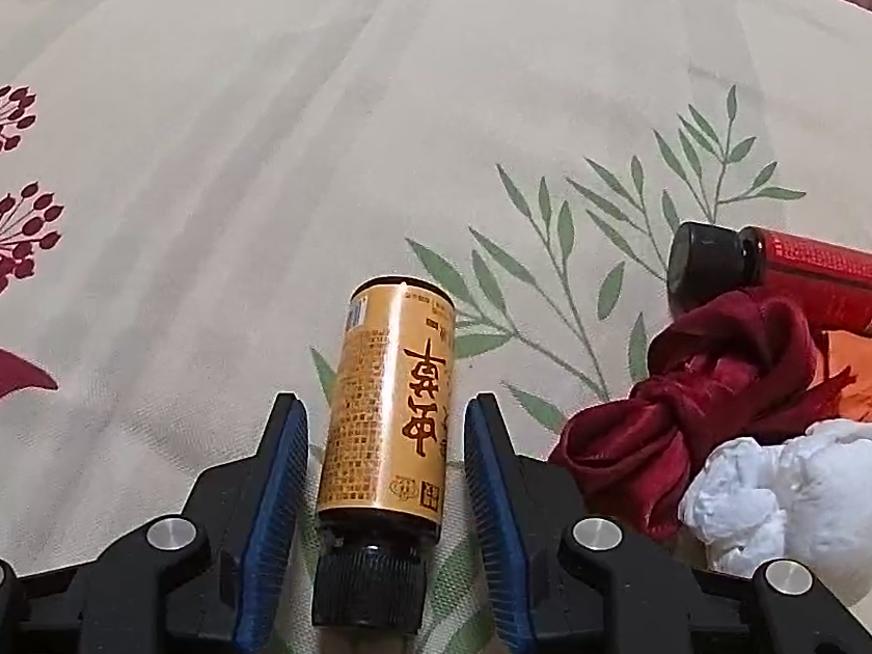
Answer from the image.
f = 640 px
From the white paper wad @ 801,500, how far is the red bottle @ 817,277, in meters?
Approx. 0.068 meters.
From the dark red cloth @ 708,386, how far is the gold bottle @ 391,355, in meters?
Approx. 0.066 meters.
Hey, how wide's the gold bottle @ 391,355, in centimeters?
Approx. 2.1 centimeters.
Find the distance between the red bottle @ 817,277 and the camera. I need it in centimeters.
Approx. 13.6 centimeters.
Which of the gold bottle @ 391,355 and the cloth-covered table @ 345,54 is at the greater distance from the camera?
The cloth-covered table.
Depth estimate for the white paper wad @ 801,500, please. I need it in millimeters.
Approx. 91 millimeters.
